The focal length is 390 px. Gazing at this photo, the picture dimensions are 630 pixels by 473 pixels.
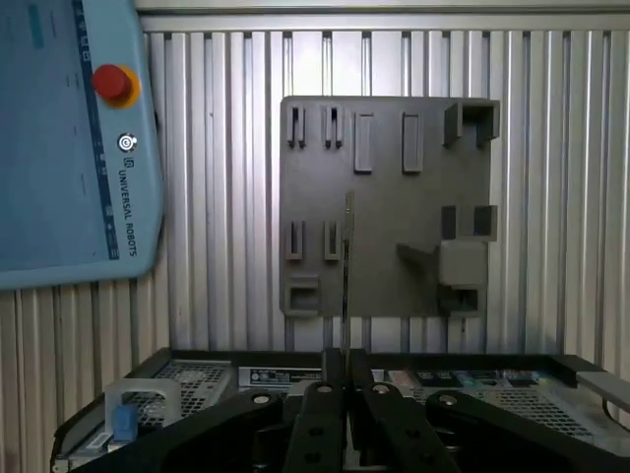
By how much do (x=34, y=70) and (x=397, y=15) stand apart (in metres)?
0.349

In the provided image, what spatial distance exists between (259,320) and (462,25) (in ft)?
1.181

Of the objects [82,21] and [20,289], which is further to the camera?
[20,289]

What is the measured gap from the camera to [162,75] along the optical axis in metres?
0.386

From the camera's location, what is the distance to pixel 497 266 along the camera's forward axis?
392 mm

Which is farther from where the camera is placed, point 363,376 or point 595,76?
point 595,76

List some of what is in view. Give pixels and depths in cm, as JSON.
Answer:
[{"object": "grey fixture plate", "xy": [385, 266], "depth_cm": 38.6}, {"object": "teach pendant", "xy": [69, 139], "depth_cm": 35.6}]

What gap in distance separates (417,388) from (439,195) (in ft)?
0.599

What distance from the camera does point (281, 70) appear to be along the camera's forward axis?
38.6cm

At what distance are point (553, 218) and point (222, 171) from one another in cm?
33.8

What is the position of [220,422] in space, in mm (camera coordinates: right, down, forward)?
(-22, 42, 88)

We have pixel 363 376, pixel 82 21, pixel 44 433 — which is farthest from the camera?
pixel 44 433

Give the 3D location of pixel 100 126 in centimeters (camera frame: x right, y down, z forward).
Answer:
(-19.5, -10.4, 35.1)

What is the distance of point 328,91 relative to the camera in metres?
0.389

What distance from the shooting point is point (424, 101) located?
37.9cm

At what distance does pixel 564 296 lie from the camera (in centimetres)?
39.3

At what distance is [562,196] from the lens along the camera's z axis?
390 mm

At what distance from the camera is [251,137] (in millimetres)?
390
